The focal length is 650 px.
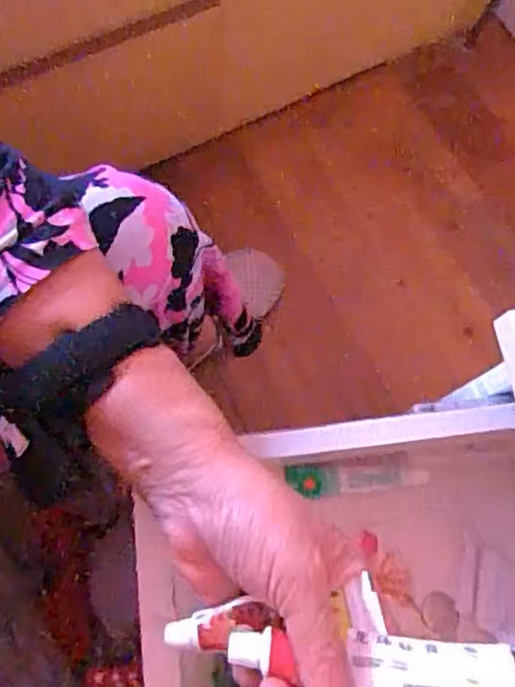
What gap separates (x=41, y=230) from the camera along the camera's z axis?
0.317 m

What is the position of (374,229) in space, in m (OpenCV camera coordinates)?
(0.163, -0.165, 0.918)

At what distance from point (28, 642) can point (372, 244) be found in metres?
0.634

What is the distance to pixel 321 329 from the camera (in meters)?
0.910

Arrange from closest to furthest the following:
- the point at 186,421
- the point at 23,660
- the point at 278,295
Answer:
1. the point at 186,421
2. the point at 23,660
3. the point at 278,295

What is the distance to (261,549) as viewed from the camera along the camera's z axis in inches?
10.86

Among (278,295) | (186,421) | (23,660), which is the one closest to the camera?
(186,421)

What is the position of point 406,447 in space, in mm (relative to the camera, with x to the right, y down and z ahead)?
(104, 70, 479)

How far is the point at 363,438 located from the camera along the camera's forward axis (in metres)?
0.420

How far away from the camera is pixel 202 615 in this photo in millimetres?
310

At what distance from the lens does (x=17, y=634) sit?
0.632 meters

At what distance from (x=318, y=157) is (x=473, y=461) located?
0.576 meters

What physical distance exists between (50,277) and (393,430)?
232mm

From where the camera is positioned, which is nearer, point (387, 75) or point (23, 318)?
point (23, 318)

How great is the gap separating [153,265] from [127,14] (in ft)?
1.101

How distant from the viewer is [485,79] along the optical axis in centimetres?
101.4

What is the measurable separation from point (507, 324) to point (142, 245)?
0.698 feet

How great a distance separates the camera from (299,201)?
0.928 meters

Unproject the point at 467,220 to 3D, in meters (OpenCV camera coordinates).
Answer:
(0.295, -0.178, 0.926)

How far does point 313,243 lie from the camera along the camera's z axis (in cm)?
92.1

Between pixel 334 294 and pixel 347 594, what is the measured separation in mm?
648

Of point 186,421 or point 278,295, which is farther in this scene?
point 278,295

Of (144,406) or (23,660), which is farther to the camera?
(23,660)
